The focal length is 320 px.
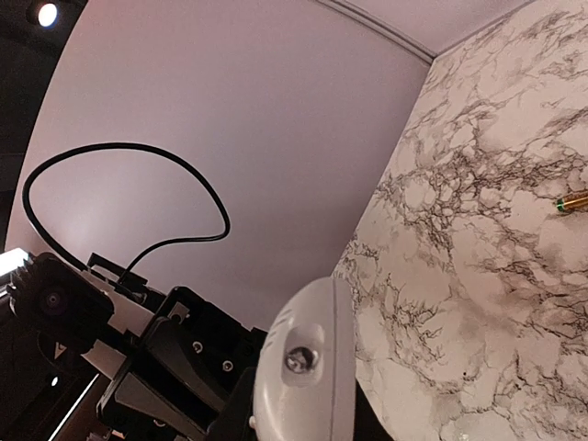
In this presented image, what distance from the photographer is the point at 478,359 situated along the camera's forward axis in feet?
0.724

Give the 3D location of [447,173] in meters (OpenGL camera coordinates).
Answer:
(0.231, 0.065, -0.412)

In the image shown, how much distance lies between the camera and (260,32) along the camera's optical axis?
68.4cm

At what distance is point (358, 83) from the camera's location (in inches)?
28.25

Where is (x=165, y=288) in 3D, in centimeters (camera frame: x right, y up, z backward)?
(-31.8, -18.5, -77.9)

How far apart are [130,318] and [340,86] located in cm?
70.3

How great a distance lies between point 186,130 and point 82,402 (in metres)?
5.181

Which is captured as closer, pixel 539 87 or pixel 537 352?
pixel 537 352

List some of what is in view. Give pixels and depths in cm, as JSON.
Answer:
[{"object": "small bright round lamp", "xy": [45, 15], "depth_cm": 110.9}]

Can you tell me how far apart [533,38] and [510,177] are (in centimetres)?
22.1

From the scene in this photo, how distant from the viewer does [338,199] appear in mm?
759

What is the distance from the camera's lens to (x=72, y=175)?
28.18 inches

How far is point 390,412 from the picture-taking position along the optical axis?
29.1 cm

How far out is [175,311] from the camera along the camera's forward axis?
17.8 centimetres

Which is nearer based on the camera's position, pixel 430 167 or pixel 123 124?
pixel 430 167

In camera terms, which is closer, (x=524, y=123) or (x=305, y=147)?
(x=524, y=123)

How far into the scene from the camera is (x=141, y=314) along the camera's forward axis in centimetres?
17.6

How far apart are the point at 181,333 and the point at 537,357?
0.788 feet
